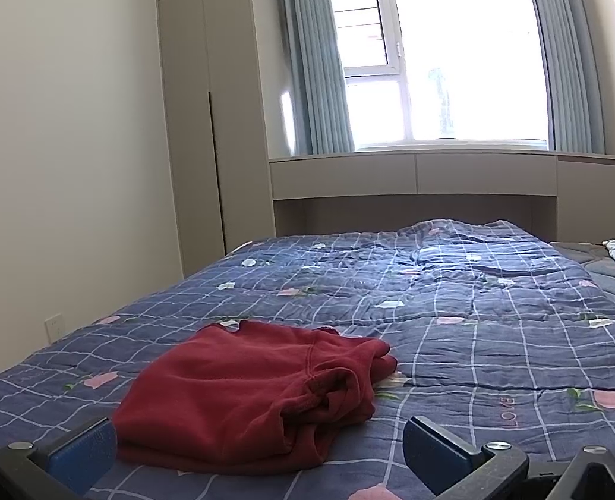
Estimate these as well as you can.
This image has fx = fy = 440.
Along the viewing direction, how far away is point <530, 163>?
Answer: Looks like 70.7 inches.
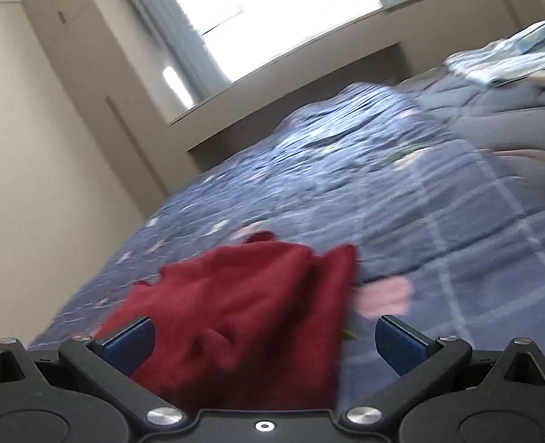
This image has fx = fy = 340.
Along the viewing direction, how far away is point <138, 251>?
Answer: Looks like 31.2 inches.
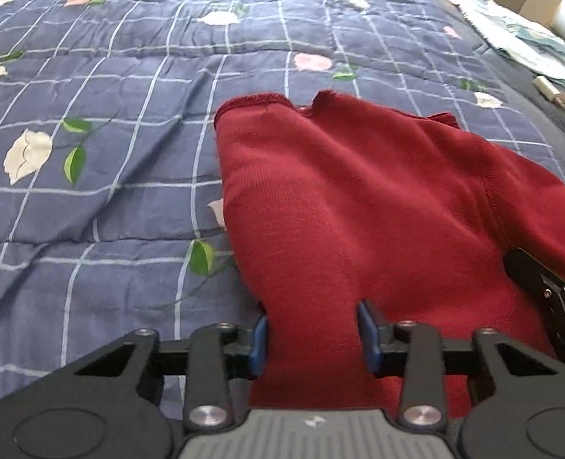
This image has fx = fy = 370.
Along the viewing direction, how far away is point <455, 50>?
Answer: Looks like 18.4 inches.
